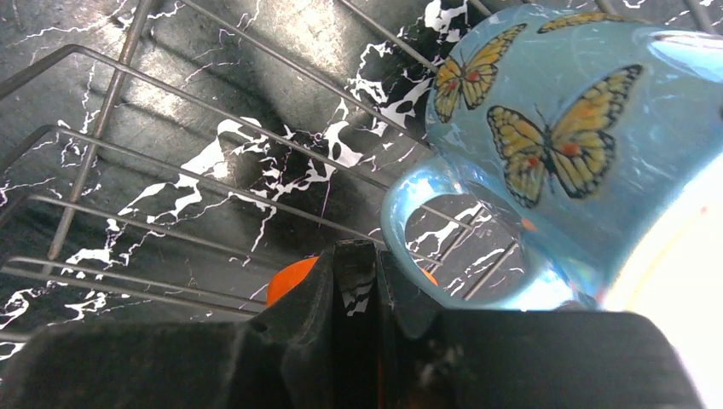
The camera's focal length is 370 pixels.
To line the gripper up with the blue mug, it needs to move 2.5 inches to the right.
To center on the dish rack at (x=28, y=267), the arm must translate left.
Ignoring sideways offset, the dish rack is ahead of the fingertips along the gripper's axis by 0.5 inches.
